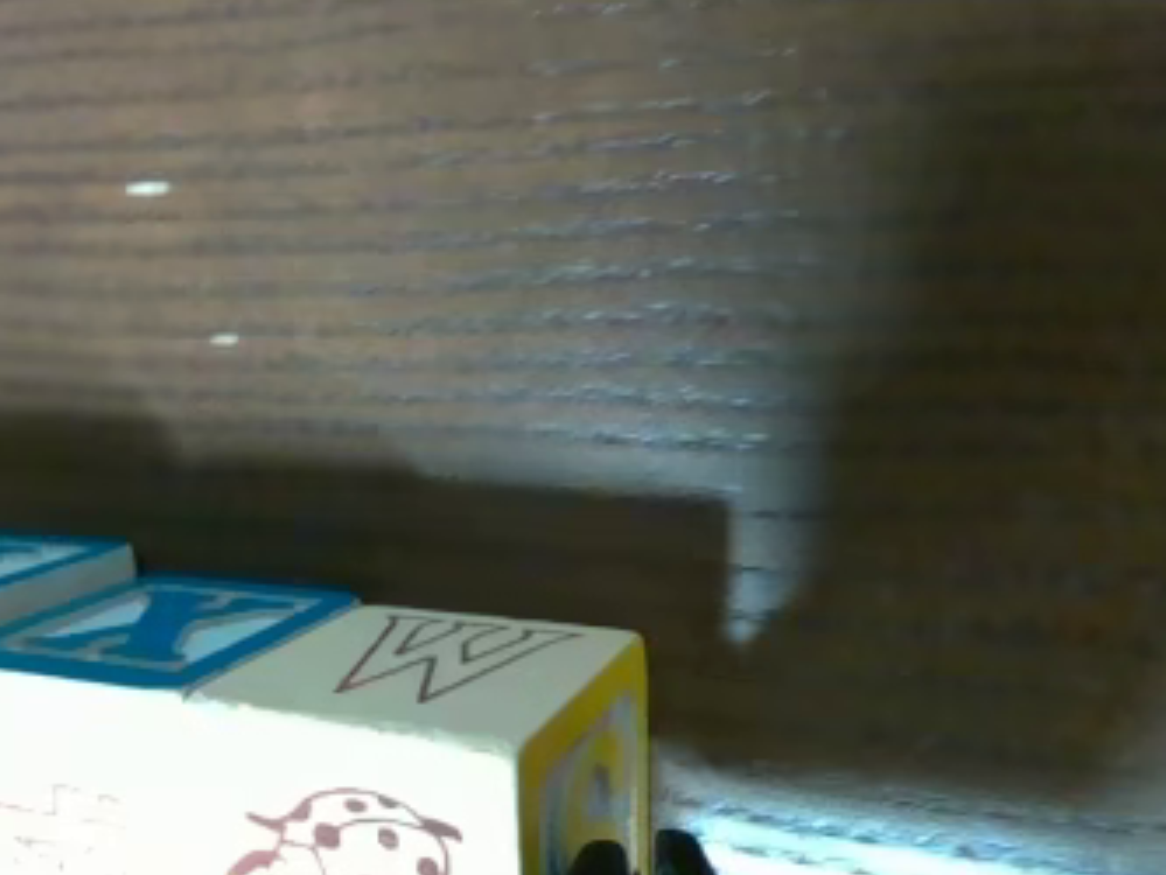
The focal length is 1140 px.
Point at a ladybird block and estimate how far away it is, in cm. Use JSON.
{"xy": [414, 764], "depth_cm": 8.1}
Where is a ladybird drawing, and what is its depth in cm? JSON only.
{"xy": [355, 866], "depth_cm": 8.3}
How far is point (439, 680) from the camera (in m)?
0.091
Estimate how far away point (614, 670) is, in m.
0.098
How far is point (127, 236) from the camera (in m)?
0.119
